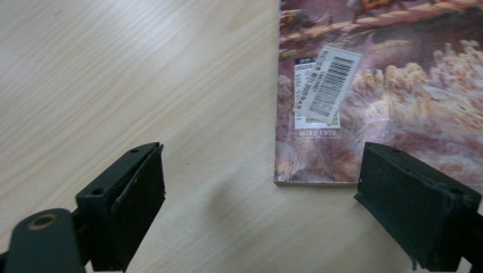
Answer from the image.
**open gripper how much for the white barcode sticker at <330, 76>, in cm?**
The white barcode sticker at <330, 76> is approximately 2.1 centimetres in width.

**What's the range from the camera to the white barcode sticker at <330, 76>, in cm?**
The camera sees the white barcode sticker at <330, 76> at a depth of 12.6 centimetres.

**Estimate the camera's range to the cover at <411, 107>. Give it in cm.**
Looking through the camera, the cover at <411, 107> is about 11.1 centimetres away.

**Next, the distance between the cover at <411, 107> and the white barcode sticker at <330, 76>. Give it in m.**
A string stretched from the cover at <411, 107> to the white barcode sticker at <330, 76> would measure 0.039 metres.

